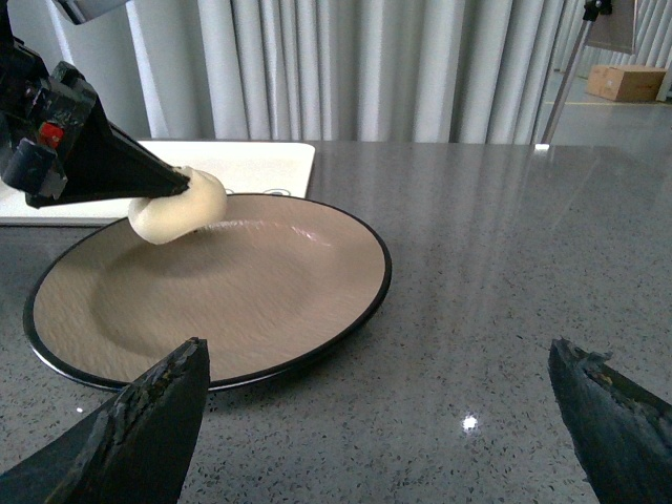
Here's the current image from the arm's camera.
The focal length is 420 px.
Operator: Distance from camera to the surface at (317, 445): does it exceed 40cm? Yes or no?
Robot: No.
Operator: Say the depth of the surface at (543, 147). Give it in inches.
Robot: 27.6in or so.
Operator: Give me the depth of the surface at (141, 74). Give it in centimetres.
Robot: Close to 66.0cm.
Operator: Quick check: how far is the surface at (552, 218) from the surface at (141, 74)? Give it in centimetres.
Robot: 63.6cm
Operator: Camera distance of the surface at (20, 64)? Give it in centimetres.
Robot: 19.9cm from the camera.
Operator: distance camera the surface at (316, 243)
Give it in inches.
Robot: Its depth is about 12.9in.
